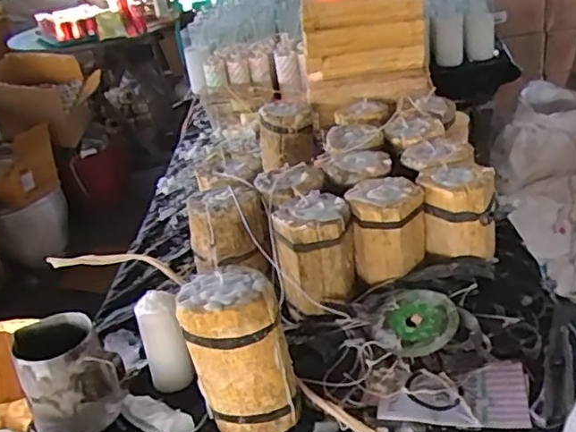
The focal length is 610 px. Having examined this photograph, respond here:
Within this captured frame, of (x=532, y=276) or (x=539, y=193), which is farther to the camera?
(x=539, y=193)

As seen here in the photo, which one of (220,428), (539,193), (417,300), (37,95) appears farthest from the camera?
(37,95)

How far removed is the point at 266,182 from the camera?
30.94 inches

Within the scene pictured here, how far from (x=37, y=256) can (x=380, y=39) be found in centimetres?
173.5

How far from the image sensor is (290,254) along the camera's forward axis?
27.70 inches

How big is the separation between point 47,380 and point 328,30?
2.291 ft

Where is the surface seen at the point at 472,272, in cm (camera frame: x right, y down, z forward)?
(21.9, 6.7, 72.3)

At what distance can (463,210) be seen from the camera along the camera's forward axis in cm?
71.1

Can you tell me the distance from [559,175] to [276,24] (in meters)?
0.882

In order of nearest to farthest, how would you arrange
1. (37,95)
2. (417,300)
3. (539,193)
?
(417,300)
(539,193)
(37,95)

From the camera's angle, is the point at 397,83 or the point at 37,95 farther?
the point at 37,95

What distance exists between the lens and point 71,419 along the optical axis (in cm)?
61.2

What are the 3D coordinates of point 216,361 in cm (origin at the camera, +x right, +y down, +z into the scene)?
(-6.7, 13.5, 56.3)

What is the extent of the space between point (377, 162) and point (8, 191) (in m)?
1.766

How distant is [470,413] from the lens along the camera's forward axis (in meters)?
0.600

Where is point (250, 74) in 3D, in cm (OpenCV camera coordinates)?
(-8.4, -31.9, 137.8)

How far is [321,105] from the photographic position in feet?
3.425

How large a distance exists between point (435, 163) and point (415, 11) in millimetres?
357

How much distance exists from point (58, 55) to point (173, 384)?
2.119 m

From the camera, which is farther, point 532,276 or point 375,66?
point 375,66

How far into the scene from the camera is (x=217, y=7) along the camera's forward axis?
1712 mm

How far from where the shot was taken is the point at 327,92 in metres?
1.043

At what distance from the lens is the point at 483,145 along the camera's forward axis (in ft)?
5.450
